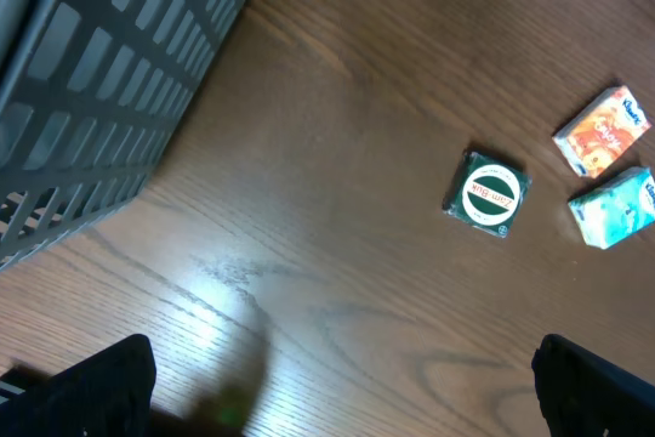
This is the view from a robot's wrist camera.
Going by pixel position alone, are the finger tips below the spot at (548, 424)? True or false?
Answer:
false
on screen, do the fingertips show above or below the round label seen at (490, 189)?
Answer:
below
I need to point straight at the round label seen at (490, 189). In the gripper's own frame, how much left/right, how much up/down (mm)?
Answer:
137 right; 63 down
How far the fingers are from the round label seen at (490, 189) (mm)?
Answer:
307
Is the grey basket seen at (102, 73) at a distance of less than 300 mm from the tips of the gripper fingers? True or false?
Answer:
true
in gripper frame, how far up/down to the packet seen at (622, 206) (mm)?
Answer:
79 down
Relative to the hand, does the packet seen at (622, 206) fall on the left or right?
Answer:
right
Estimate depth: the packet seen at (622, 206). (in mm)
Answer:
367
